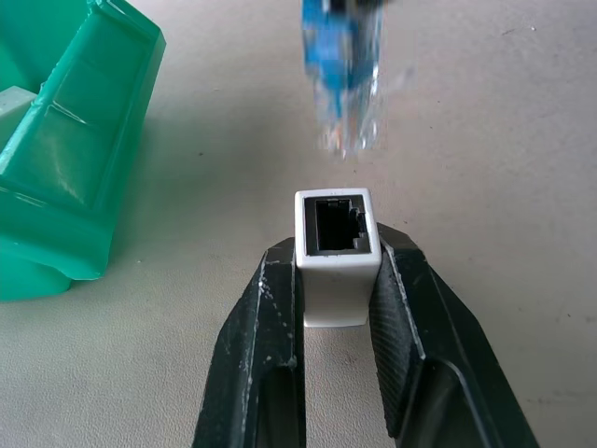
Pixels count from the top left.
At what distance from the camera does the tiny white rectangular plastic coupler at 336,257 appear? Reply in plain English.
=> It's about 3.0 in away.
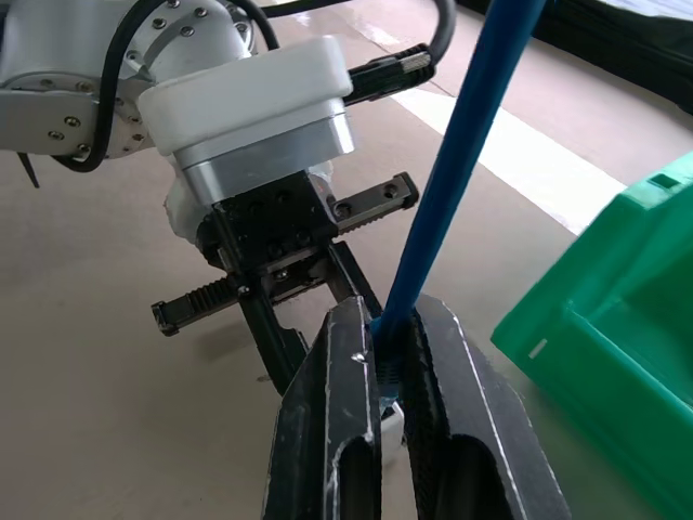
At what distance from the camera does point 422,69 appear? Reply in plain English.
=> It's about 5.3 in away.
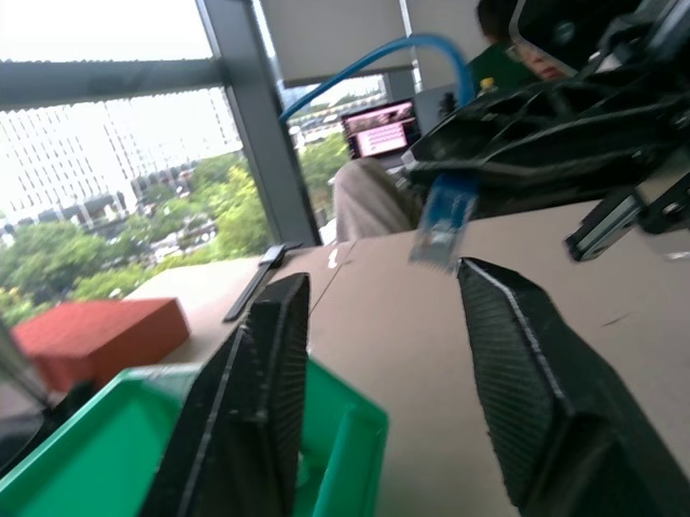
At what distance from the camera does the green bin at 349,431 appear? Reply in plain English.
=> It's about 8.4 in away.
